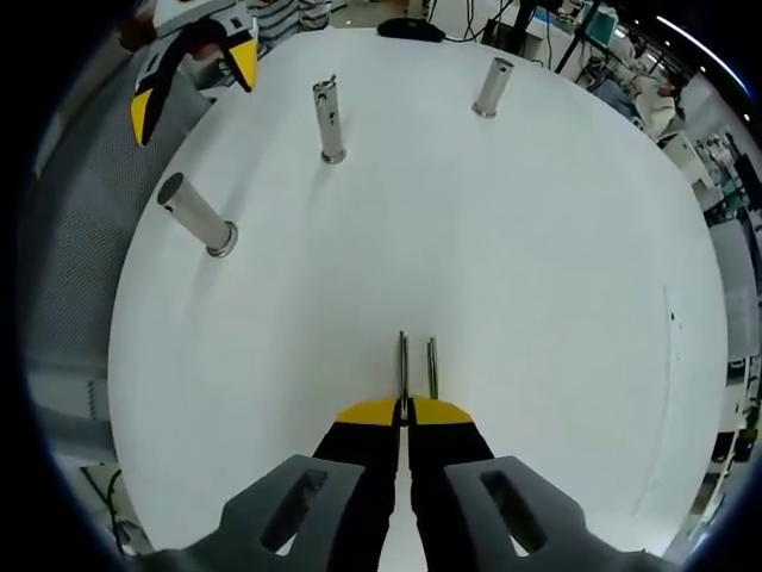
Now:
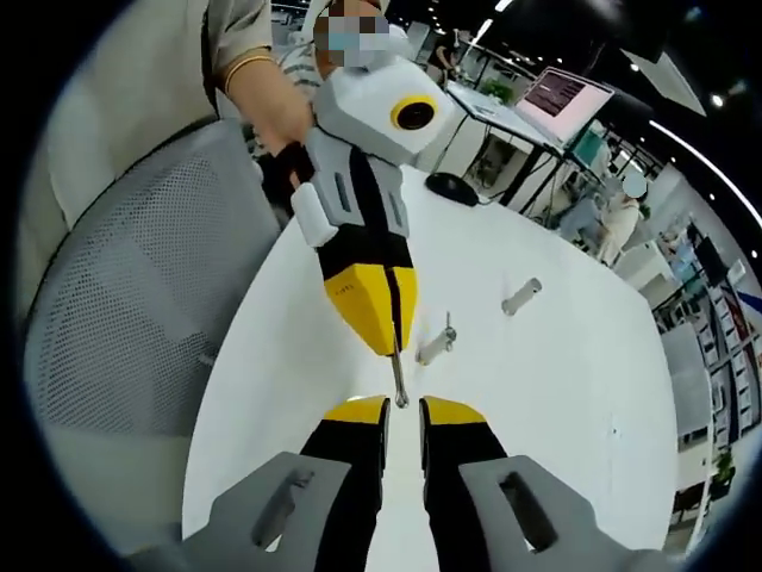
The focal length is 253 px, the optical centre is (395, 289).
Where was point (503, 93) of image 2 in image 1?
out of view
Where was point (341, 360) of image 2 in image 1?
[234, 182]
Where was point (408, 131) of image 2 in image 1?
out of view
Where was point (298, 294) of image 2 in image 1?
[211, 143]
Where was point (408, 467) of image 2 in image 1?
[297, 311]
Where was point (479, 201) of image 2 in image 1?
[446, 38]
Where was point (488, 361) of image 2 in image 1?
[449, 158]
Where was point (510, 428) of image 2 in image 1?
[498, 258]
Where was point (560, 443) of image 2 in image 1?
[599, 308]
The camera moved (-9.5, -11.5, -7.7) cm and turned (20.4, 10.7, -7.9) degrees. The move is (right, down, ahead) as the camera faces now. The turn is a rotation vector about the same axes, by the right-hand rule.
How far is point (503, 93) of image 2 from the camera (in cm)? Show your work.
Same point in image 1: out of view, so can't triangulate
Depth ≈ 214.2 cm
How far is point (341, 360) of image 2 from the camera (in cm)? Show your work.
Same point in image 1: (234, 182)
Lens distortion: too large to triangulate
Depth ≈ 23.1 cm
